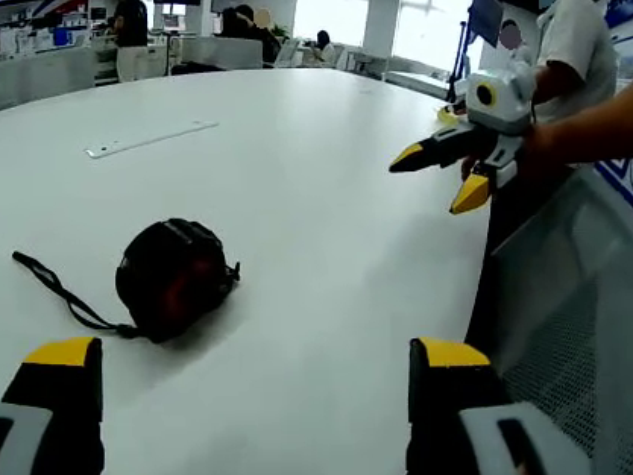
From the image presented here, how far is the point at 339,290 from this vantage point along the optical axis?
311mm

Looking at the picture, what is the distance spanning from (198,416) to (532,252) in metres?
0.400

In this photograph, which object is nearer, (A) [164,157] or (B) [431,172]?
(A) [164,157]

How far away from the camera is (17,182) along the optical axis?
320 millimetres

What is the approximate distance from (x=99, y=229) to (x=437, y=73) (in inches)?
221.32

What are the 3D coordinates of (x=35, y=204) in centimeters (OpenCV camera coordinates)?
(-36.5, -3.1, 29.8)

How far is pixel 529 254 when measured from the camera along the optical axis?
348 mm

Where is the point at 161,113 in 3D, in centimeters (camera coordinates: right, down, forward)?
(-36.7, -29.4, 65.6)

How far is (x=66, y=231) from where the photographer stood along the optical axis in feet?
0.922

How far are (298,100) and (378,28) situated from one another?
17.731 ft

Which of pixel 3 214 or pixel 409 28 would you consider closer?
pixel 3 214

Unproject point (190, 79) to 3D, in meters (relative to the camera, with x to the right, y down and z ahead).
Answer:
(-0.463, -0.588, 1.023)

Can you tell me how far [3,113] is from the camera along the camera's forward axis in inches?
21.29

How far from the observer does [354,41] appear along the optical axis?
5.322 m

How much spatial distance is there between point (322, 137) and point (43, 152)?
0.579 m

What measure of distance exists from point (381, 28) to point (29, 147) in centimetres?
609.2

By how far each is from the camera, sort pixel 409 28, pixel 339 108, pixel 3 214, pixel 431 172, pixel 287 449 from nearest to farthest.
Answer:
pixel 287 449 → pixel 3 214 → pixel 431 172 → pixel 339 108 → pixel 409 28

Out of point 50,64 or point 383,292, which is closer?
point 383,292

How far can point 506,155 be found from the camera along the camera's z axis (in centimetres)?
29.3

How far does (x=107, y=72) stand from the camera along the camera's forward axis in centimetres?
228.7

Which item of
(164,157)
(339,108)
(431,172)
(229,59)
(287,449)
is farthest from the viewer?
(229,59)

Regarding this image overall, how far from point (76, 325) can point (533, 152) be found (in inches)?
19.58

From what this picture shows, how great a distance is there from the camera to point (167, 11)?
2.763 metres
